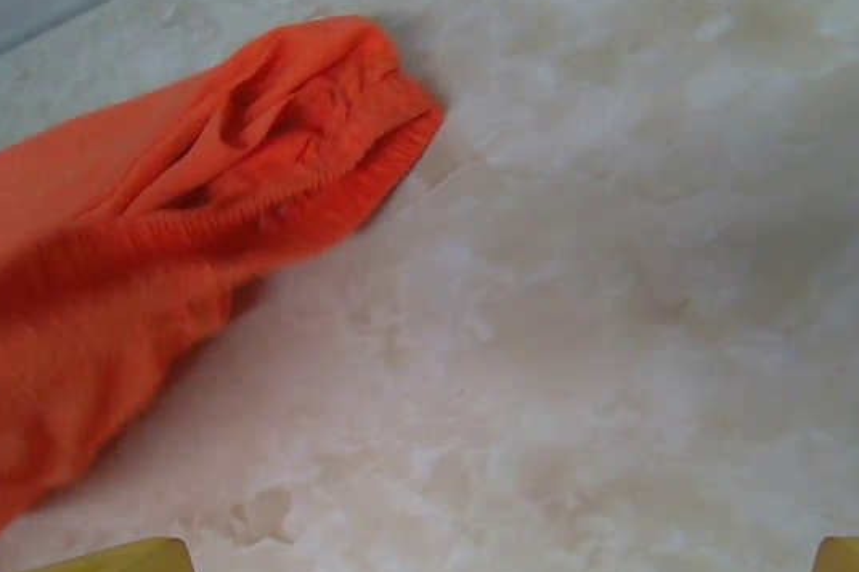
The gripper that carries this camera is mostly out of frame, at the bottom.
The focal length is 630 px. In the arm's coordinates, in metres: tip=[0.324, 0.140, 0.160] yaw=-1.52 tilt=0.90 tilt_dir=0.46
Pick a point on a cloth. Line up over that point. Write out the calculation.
Cloth: at (187, 208)
Where the gripper would land: (692, 562)
Offset right in the image ≈ -0.222 m
Offset up in the image ≈ 0.170 m
Image right, in the arm's axes = (cos(yaw), sin(yaw)) = (cos(-1.52), sin(-1.52)) = (0.051, -0.999)
Image up, in the arm's axes = (-sin(yaw), cos(yaw)) = (0.999, 0.051)
Move = offset right × image right + offset up × image up = -0.222 × (0.051, -0.999) + 0.170 × (0.999, 0.051) = (0.159, 0.230) m
Goal = tip + move = (0.324, 0.140) + (0.159, 0.230) = (0.483, 0.370) m
Distance to move = √(0.159² + 0.230²) = 0.280 m
Lined up before the move (within 0.02 m)? 0.280 ≥ 0.02, so no
